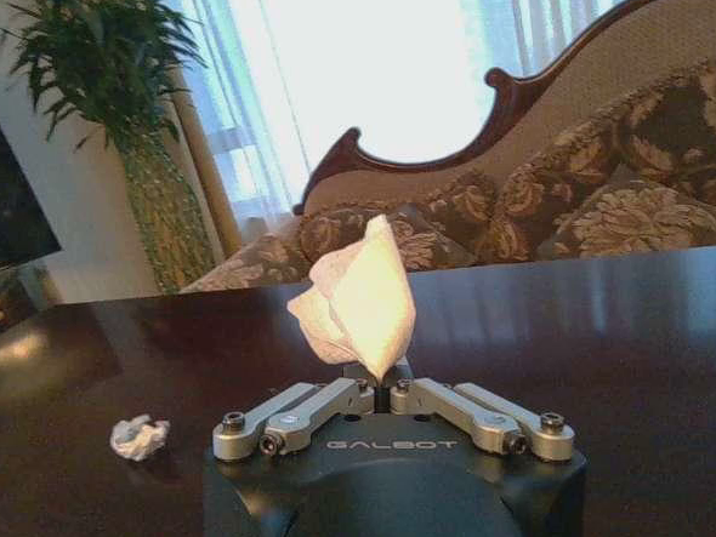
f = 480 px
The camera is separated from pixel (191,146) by 8.6 ft.
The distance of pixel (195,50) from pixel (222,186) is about 2.6 ft.
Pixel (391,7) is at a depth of 6.9 ft.
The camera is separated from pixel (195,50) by 6.9 ft.
